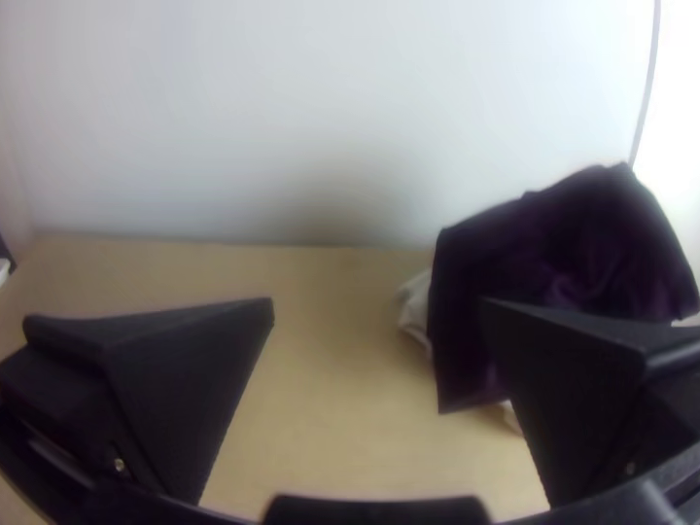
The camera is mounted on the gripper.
The surface at 508,338 lies at a distance from the surface at 175,121 of about 69.3 cm.
The surface at 328,297 lies at a distance from the surface at 104,314 of about 39.8 cm.
The surface at 407,122 lies at a distance from the surface at 286,307 of about 37.3 cm.
The surface at 104,314 is at a depth of 45.9 cm.
In this image, the depth of the surface at 508,338 is roughly 8.7 cm.
From where the picture was taken, the surface at 340,126 is about 56.1 cm away.
The picture puts the surface at 286,307 at a depth of 47.4 cm.
